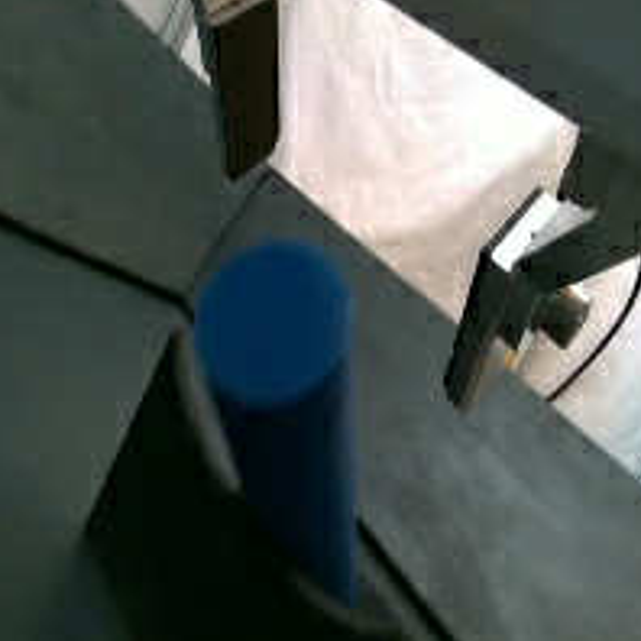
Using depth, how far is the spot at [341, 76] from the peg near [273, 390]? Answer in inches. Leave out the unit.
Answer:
28.1
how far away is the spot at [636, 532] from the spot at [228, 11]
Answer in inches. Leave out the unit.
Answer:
16.2
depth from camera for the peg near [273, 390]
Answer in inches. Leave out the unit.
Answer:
4.6
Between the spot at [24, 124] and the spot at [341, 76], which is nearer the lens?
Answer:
spot at [24, 124]
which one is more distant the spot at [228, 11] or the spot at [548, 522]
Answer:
spot at [548, 522]
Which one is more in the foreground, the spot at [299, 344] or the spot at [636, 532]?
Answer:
spot at [299, 344]
